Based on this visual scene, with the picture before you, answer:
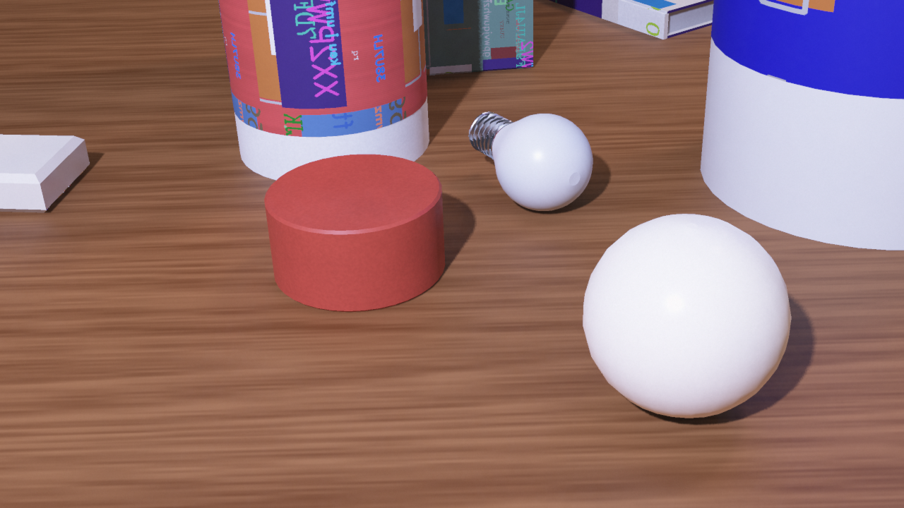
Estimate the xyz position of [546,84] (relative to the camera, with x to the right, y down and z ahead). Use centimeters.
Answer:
(3.2, -5.9, 38.6)

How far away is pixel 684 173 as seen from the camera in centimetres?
32.1

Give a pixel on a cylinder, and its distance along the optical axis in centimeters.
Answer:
[356,231], 25.2 centimeters

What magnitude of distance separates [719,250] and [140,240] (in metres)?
0.16

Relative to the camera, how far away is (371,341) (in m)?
0.25

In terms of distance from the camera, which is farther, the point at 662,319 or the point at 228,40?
the point at 228,40

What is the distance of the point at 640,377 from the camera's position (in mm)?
207

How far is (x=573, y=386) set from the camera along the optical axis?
234 mm

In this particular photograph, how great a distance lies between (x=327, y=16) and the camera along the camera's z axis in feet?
0.98

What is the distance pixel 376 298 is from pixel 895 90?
13.0cm

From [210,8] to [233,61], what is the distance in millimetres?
172

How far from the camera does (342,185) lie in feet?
0.89

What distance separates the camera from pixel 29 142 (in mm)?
327

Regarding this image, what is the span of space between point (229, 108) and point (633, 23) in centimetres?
16.0

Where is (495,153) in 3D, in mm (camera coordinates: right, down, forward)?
(12, -27, 301)

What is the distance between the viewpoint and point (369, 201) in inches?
10.40

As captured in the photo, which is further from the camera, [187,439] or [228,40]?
[228,40]

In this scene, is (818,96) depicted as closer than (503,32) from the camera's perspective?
Yes
